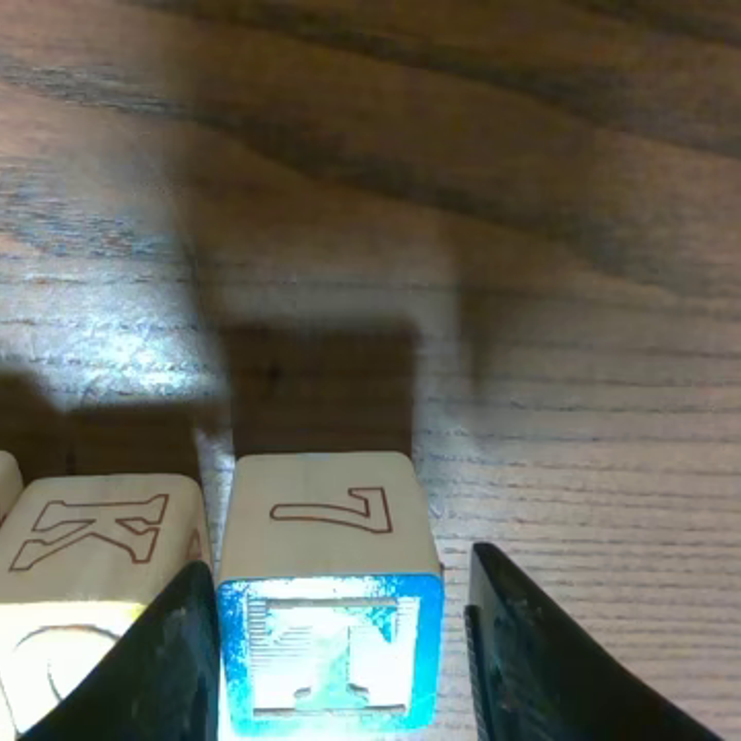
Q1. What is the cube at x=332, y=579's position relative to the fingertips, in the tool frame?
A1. right: 2 mm; up: 11 mm; back: 5 mm

